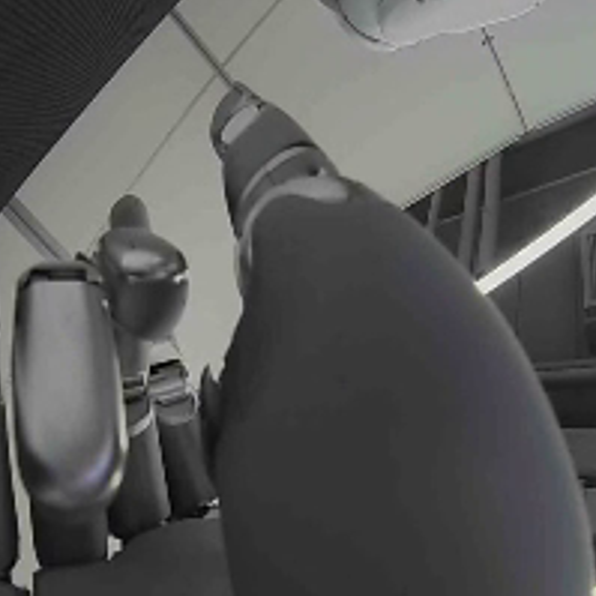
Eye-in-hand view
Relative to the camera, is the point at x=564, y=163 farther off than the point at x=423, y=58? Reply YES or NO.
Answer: YES
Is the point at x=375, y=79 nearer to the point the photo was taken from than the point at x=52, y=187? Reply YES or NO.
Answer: NO
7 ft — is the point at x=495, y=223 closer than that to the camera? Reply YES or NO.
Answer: NO
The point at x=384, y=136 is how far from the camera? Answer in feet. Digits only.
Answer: 5.6
